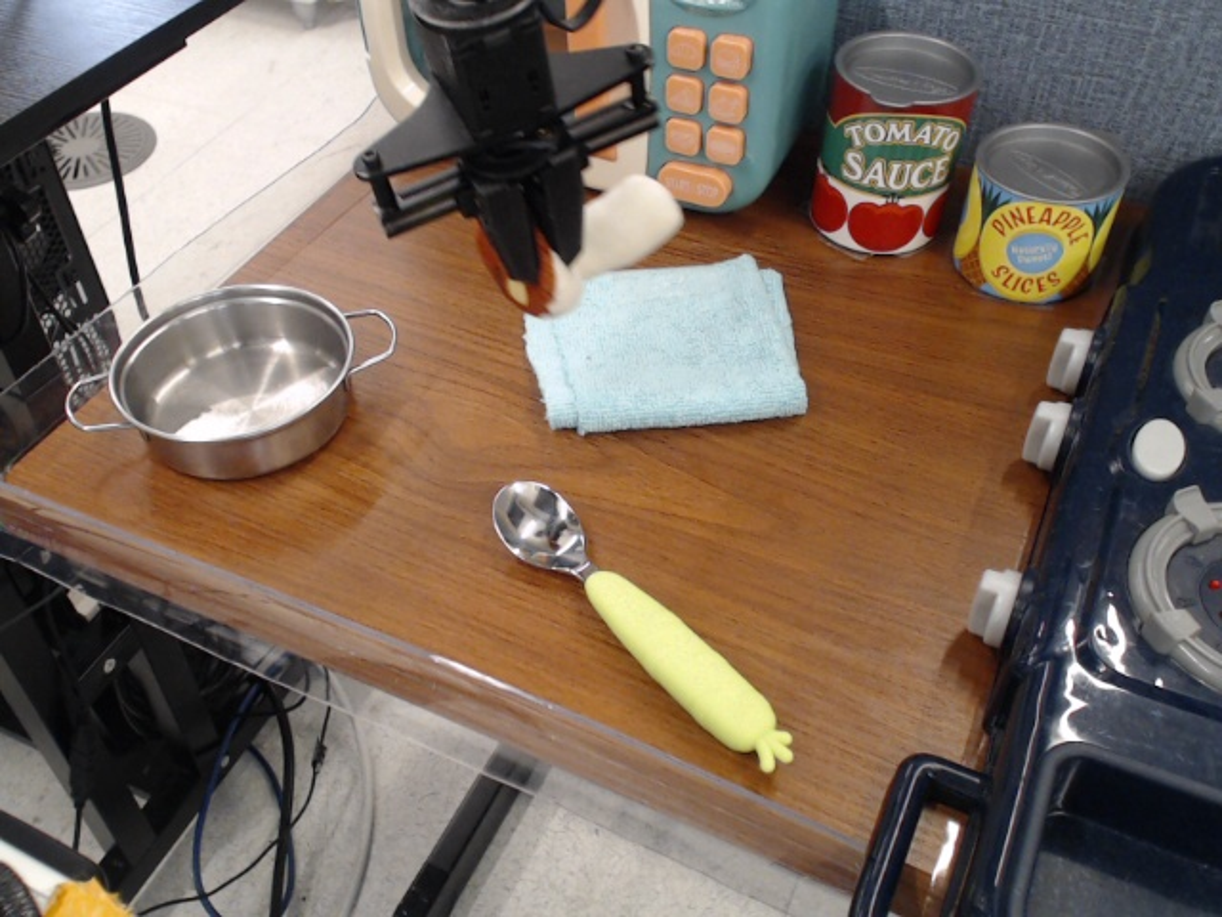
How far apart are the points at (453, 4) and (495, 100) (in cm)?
3.3
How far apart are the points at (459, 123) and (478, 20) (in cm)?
5.0
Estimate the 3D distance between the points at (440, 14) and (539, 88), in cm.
4.2
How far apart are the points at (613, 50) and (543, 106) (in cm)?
3.8
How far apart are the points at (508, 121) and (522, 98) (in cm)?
0.8
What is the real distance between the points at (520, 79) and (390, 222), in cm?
6.4
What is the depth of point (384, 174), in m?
0.365
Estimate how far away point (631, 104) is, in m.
0.394
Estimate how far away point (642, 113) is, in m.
0.395
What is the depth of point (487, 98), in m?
0.355
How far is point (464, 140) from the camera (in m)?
0.368
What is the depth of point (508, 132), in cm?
36.7
